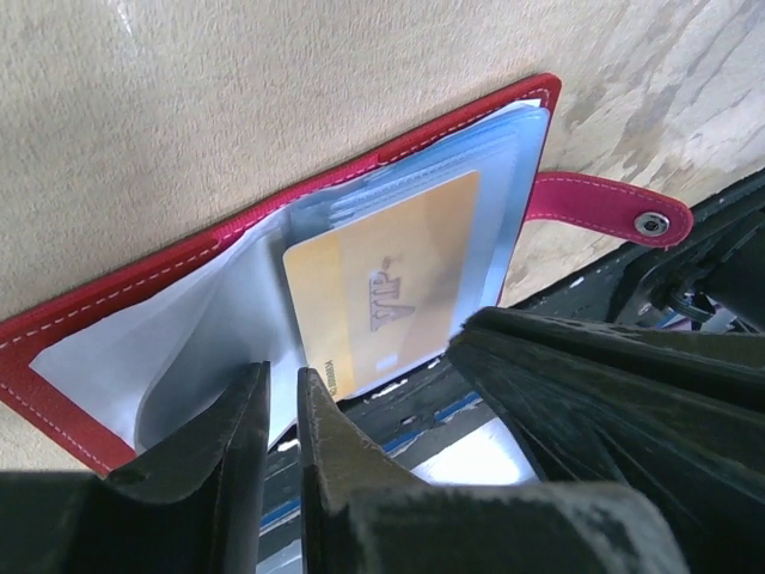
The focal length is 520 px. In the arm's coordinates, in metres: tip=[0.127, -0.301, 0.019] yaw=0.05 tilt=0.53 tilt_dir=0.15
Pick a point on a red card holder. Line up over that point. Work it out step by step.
Red card holder: pixel (588, 202)
Spot straight below the gripper: (260, 342)
Gap right in the image ≈ 0.116 m
Gap up in the image ≈ 0.022 m
Image right, in the arm's axes = (cos(yaw), sin(yaw)) = (cos(0.05), sin(0.05)) = (0.999, 0.050)
Image up, in the arm's axes = (-sin(yaw), cos(yaw)) = (-0.050, 0.999)
Move = gap right * image right + gap up * image up = 0.116 * (0.999, 0.050) + 0.022 * (-0.050, 0.999) = (0.115, 0.028) m
New position = tip + move = (0.127, -0.301) + (0.115, 0.028) = (0.242, -0.273) m
Distance to move = sqrt(0.115^2 + 0.028^2) = 0.118 m
Lined up to begin with (within 0.02 m)? 0.118 >= 0.02, so no
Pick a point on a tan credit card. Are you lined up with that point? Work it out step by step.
Tan credit card: pixel (374, 272)
Spot straight below the gripper: (260, 342)
Gap right in the image ≈ 0.030 m
Gap up in the image ≈ 0.026 m
Image right, in the arm's axes = (cos(yaw), sin(yaw)) = (cos(0.05), sin(0.05)) = (0.999, 0.050)
Image up, in the arm's axes = (-sin(yaw), cos(yaw)) = (-0.050, 0.999)
Move = gap right * image right + gap up * image up = 0.030 * (0.999, 0.050) + 0.026 * (-0.050, 0.999) = (0.029, 0.027) m
New position = tip + move = (0.127, -0.301) + (0.029, 0.027) = (0.156, -0.274) m
Distance to move = sqrt(0.029^2 + 0.027^2) = 0.040 m
Lined up (within 0.02 m)? 0.040 >= 0.02, so no
